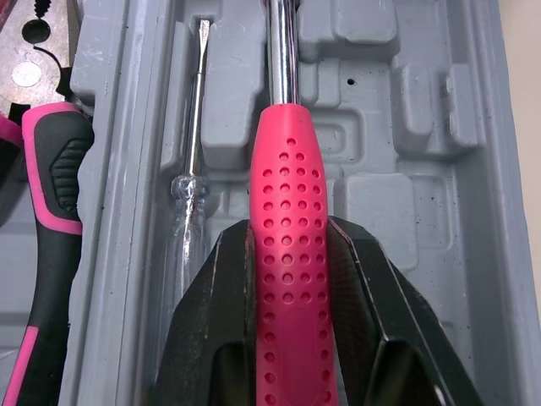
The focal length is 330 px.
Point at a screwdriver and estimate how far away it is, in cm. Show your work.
Location: (288, 190)
Edge pixels: (250, 204), (325, 201)
Span in pixels = sqrt((325 - 250)^2 + (204 - 201)^2) = 75 px
True span: about 2.1 cm
Distance from the camera = focal length * true span / span in pixels = 330 * 2.1 / 75 = 9.2 cm
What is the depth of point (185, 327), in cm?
5.9
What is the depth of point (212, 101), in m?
0.11
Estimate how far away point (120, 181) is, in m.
0.10
